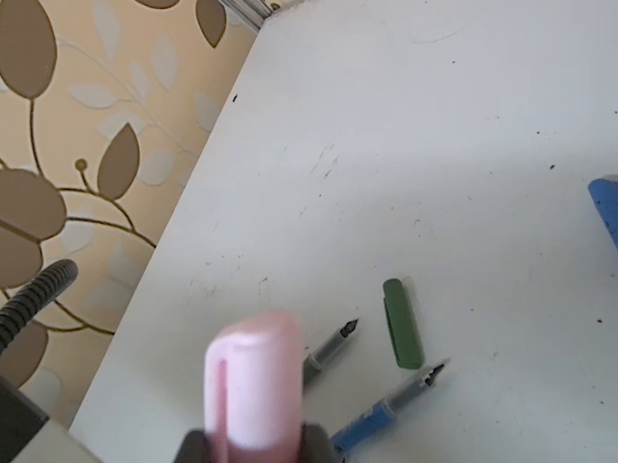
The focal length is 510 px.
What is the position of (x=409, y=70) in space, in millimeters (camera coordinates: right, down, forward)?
(89, -139, 456)

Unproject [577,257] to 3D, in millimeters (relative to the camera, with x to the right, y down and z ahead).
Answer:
(139, 10, 286)

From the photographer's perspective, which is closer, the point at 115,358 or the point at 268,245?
the point at 268,245

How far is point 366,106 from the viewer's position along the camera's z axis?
0.480 m

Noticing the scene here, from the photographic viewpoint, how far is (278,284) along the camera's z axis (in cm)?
46.4

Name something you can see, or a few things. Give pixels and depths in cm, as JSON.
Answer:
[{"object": "blue pen", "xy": [388, 413], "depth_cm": 32.0}, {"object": "green cap", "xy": [402, 321], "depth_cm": 33.8}]

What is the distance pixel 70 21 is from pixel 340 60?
0.409 meters

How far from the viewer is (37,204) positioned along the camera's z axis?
66.9 cm

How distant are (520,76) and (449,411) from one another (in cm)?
21.5

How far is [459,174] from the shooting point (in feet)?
1.203

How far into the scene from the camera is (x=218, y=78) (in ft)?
2.695

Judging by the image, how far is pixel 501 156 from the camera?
34.7cm

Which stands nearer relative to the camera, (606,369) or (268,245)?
(606,369)

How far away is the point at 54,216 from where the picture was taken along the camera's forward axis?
68.5 cm

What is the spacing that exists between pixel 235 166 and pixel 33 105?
0.304m

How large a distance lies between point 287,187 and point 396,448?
0.886 feet

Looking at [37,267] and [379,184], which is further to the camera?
[37,267]

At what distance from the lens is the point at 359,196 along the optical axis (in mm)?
433
